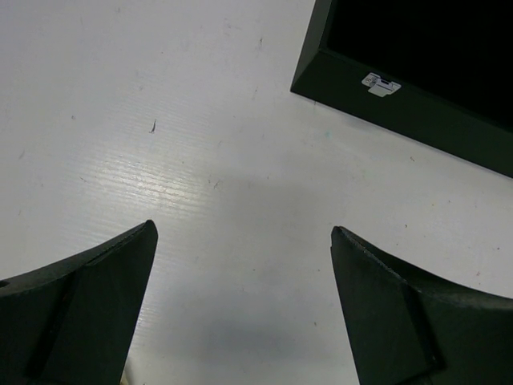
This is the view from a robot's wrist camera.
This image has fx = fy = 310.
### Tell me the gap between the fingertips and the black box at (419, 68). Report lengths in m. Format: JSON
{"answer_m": 0.279}

